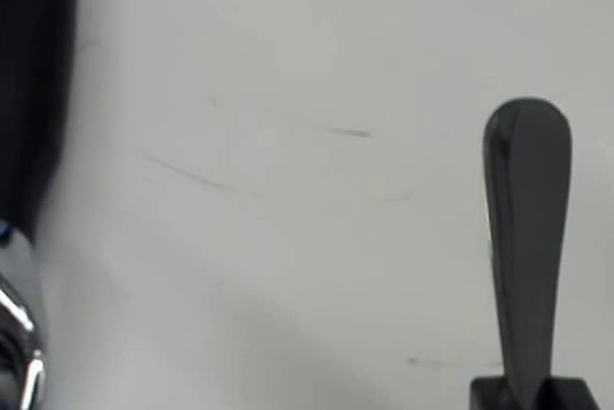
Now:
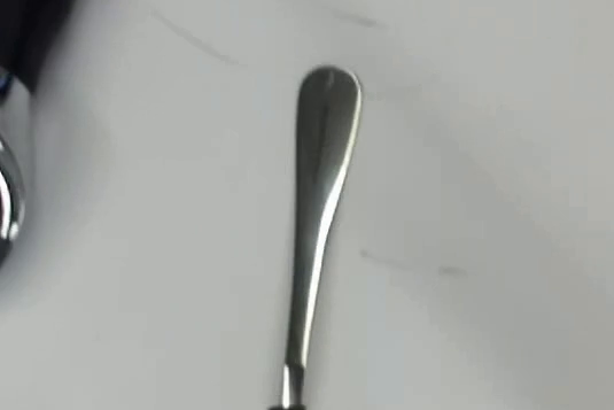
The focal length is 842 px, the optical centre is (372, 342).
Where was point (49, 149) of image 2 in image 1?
[56, 306]
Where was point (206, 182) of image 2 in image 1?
[227, 316]
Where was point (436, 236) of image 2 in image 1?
[477, 330]
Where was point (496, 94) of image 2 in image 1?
hidden
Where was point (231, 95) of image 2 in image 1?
[238, 225]
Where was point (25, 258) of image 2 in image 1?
out of view
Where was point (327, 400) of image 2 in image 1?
out of view
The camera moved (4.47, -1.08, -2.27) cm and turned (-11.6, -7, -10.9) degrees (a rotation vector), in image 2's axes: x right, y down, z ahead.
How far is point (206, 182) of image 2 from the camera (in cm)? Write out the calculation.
Match in image 1: (227, 316)
Lens distortion: small
Without the rotation = (227, 316) rotated by (11.6, 7, 10.9) degrees = (352, 126)
Disparity in x = 352 - 206 = 146 px
Pixels from centre = 352 - 372 = -20 px
Depth = (focal length * move right - pixels from centre * move ahead) / disparity = (842 * 4.47 - (-20) * (-2.27)) / 146 = (3763.74 - 45.4) / 146 = 3718.34 / 146 = 25.5 cm
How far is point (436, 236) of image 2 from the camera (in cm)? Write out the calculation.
Match in image 1: (477, 330)
Lens distortion: small
Without the rotation = (477, 330) rotated by (11.6, 7, 10.9) degrees = (604, 187)
Disparity in x = 604 - 436 = 168 px
Pixels from centre = 604 - 372 = 232 px
Depth = (focal length * move right - pixels from centre * move ahead) / disparity = (842 * 4.47 - 232 * (-2.27)) / 168 = (3763.74 - (-526.64)) / 168 = 4290.38 / 168 = 25.5 cm
